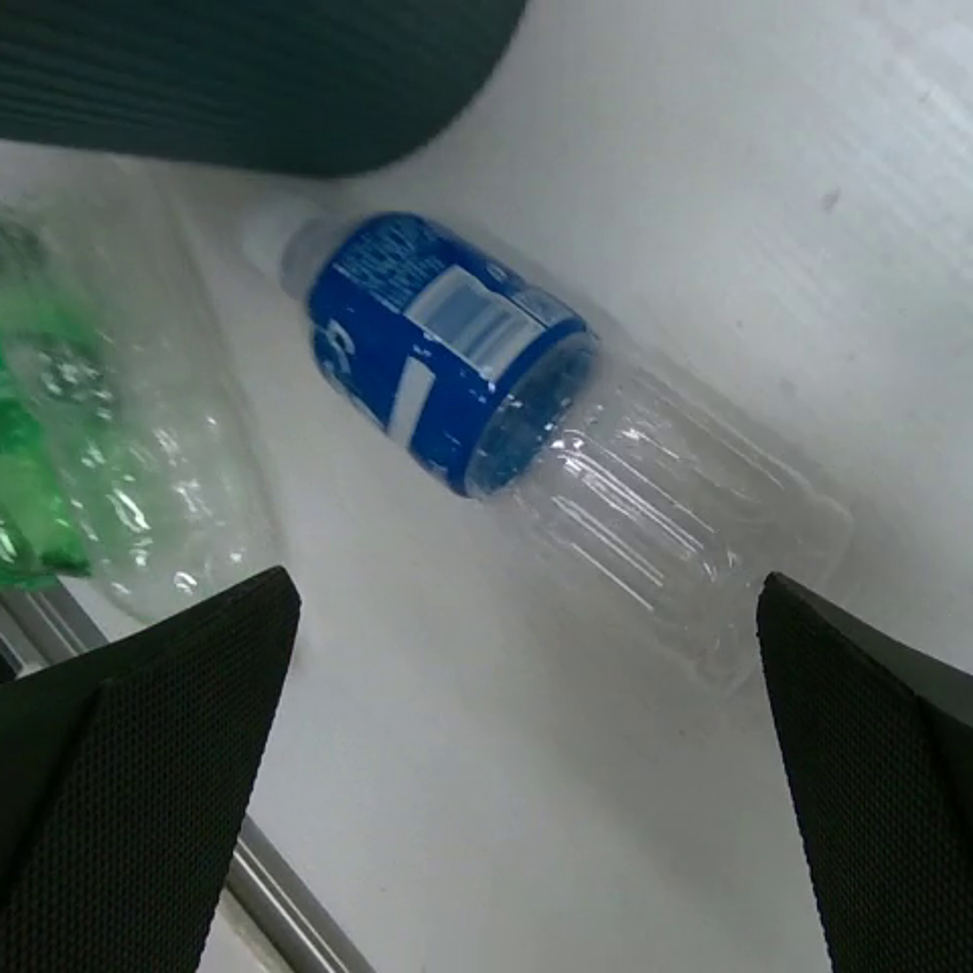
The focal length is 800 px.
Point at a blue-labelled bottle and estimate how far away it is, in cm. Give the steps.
Location: (546, 420)
Edge pixels: (470, 495), (585, 323)
Size in pixels = sqrt((585 - 470)^2 + (495 - 323)^2) = 207 px
True size ≈ 6.1 cm
Depth = focal length * true size / size in pixels = 800 * 6.1 / 207 = 23.6 cm
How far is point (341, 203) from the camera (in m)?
0.292
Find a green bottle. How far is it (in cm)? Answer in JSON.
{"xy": [11, 528], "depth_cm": 30.9}
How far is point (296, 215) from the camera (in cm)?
30.1
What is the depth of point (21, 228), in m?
0.357
